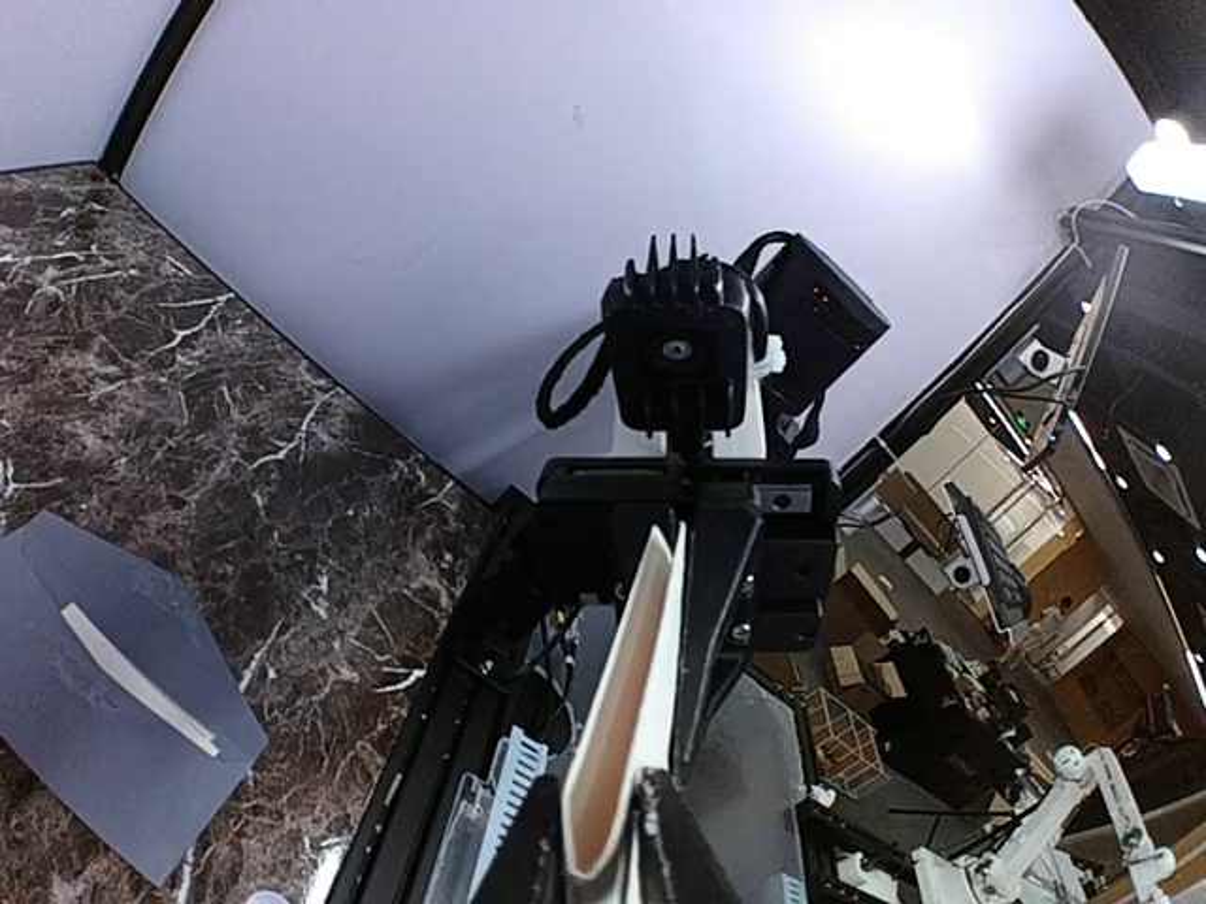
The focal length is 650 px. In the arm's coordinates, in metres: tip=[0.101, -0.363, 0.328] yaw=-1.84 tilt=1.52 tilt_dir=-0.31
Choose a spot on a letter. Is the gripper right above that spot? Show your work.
Letter: pixel (632, 716)
Going straight down, the gripper lands: below the picture
Gap right in the picture ≈ -0.001 m
Gap up in the picture ≈ 0.009 m
Picture right, in the arm's axes = (cos(yaw), sin(yaw)) = (cos(-1.84), sin(-1.84)) = (-0.266, -0.964)
Picture up, in the arm's axes = (-sin(yaw), cos(yaw)) = (0.964, -0.266)
Move = gap right × picture right + gap up × picture up = -0.001 × (-0.266, -0.964) + 0.009 × (0.964, -0.266) = (0.009, -0.001) m
Target = tip + move = (0.101, -0.363) + (0.009, -0.001) = (0.110, -0.364) m
Length of the move = √(0.009² + (-0.001)²) = 0.009 m
Lined up (within 0.02 m)? 0.009 < 0.02, so yes
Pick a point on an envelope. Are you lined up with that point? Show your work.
Envelope: pixel (85, 726)
Going straight down, the gripper lands: below the picture
Gap right in the picture ≈ -0.109 m
Gap up in the picture ≈ 0.107 m
Picture right, in the arm's axes = (cos(yaw), sin(yaw)) = (cos(-1.84), sin(-1.84)) = (-0.266, -0.964)
Picture up, in the arm's axes = (-sin(yaw), cos(yaw)) = (0.964, -0.266)
Move = gap right × picture right + gap up × picture up = -0.109 × (-0.266, -0.964) + 0.107 × (0.964, -0.266) = (0.132, 0.077) m
Target = tip + move = (0.101, -0.363) + (0.132, 0.077) = (0.233, -0.286) m
Length of the move = √(0.132² + 0.077²) = 0.153 m
Lined up (within 0.02 m)? 0.153 ≥ 0.02, so no
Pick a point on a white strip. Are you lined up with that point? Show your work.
White strip: pixel (136, 680)
Going straight down, the gripper lands: below the picture
Gap right in the picture ≈ -0.099 m
Gap up in the picture ≈ 0.154 m
Picture right, in the arm's axes = (cos(yaw), sin(yaw)) = (cos(-1.84), sin(-1.84)) = (-0.266, -0.964)
Picture up, in the arm's axes = (-sin(yaw), cos(yaw)) = (0.964, -0.266)
Move = gap right × picture right + gap up × picture up = -0.099 × (-0.266, -0.964) + 0.154 × (0.964, -0.266) = (0.175, 0.054) m
Target = tip + move = (0.101, -0.363) + (0.175, 0.054) = (0.276, -0.309) m
Length of the move = √(0.175² + 0.054²) = 0.183 m
Lined up (within 0.02 m)? 0.183 ≥ 0.02, so no
